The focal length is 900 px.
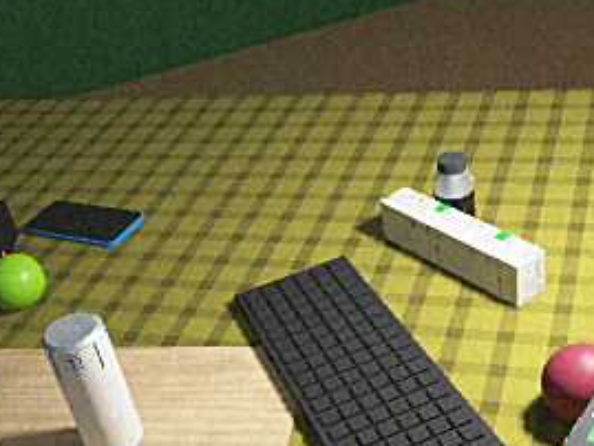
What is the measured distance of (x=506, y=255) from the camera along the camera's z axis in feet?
2.872

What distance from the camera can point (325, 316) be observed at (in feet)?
2.928

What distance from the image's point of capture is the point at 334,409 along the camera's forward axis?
2.556 feet

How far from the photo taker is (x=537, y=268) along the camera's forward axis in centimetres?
87.8

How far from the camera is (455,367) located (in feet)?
2.703

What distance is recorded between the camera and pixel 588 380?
2.304ft
